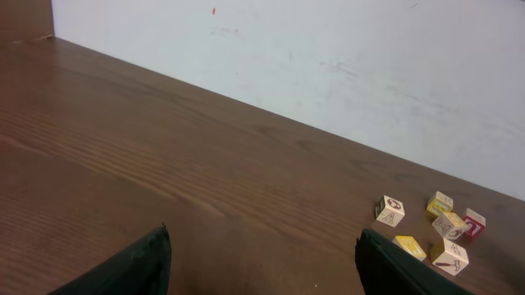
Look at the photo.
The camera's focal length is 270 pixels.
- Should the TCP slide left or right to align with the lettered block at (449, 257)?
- I'm going with right.
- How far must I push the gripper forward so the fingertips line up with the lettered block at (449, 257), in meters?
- Something like 0.174 meters.
